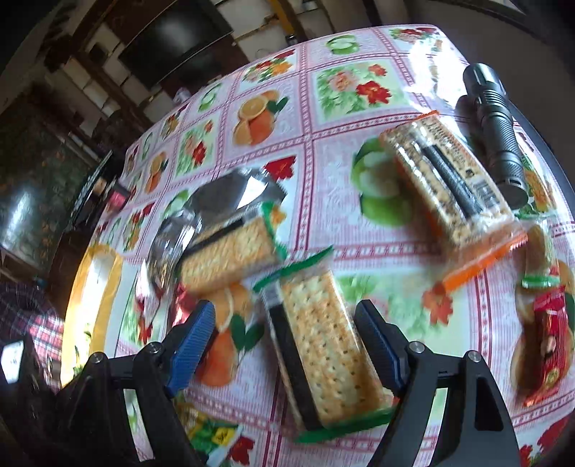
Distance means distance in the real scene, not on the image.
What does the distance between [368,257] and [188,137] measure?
0.337m

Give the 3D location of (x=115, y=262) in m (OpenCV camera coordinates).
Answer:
(-0.207, 0.024, 0.212)

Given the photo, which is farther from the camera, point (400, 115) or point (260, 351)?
point (400, 115)

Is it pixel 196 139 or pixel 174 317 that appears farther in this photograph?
pixel 196 139

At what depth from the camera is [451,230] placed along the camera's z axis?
96mm

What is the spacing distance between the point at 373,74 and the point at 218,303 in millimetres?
280

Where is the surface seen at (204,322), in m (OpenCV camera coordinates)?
(-0.040, 0.039, 0.099)

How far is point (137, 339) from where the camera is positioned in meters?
0.191

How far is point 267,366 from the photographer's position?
0.128 m

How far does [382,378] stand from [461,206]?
0.333 feet

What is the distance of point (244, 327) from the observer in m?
0.148

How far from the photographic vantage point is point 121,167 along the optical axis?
1.456 m

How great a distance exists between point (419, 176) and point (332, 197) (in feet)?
0.225

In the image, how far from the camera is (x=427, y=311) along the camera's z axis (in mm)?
102

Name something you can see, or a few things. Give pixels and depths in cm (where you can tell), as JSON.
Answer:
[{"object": "green-edged cracker pack", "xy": [323, 345], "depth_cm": 10.4}, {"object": "black flashlight", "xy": [498, 133]}, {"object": "orange-edged pack", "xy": [453, 187], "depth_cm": 10.2}]

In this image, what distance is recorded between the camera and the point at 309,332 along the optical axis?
4.35 inches

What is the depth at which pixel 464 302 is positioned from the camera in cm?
9.2

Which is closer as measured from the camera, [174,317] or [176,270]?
[174,317]
